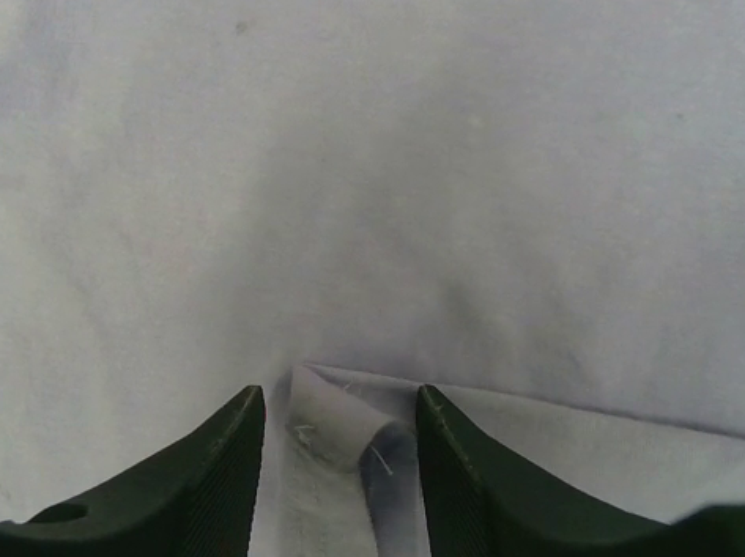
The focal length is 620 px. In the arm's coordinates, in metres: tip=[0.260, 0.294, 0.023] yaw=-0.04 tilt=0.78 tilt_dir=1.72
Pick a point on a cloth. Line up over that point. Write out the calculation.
Cloth: pixel (534, 167)
Spot straight below the gripper: (341, 396)
Offset right in the image ≈ 0.045 m
Offset up in the image ≈ 0.055 m
Image right, in the arm's axes = (cos(yaw), sin(yaw)) = (cos(-0.04), sin(-0.04)) = (0.999, -0.040)
Image up, in the arm's axes = (-sin(yaw), cos(yaw)) = (0.040, 0.999)
Move = offset right × image right + offset up × image up = 0.045 × (0.999, -0.040) + 0.055 × (0.040, 0.999) = (0.047, 0.053) m
Goal = tip + move = (0.260, 0.294) + (0.047, 0.053) = (0.307, 0.347) m
Length of the move = √(0.047² + 0.053²) = 0.071 m
Lined up already (within 0.02 m)? 0.071 ≥ 0.02, so no
